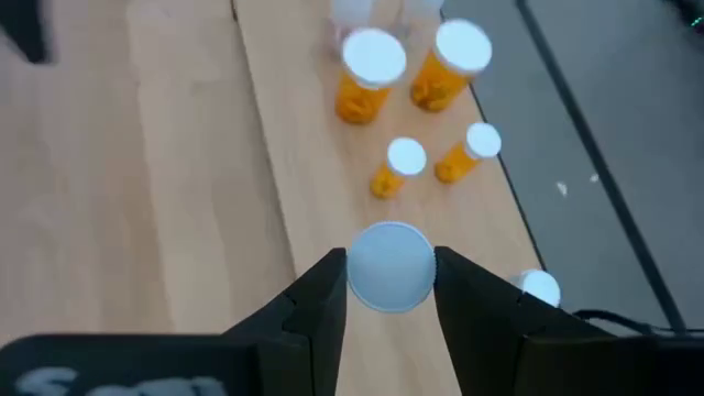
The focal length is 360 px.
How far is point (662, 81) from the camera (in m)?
1.70
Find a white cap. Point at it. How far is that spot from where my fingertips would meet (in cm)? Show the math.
Where the fingertips would meet: at (388, 259), depth ≈ 10.9 cm
White cap: at (389, 253), depth ≈ 10.4 cm
Ahead = object depth - fingertip depth = 10.4 - 10.9 = -0.5 cm
Right of the fingertips ≈ 0.0 cm
Down from the fingertips ≈ -0.3 cm
Straight-line distance = sqrt(ahead^2 + right^2 + down^2) = sqrt((-0.5)^2 + 0.0^2 + (-0.3)^2) = 0.6 cm
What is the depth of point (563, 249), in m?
1.32
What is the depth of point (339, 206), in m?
0.28
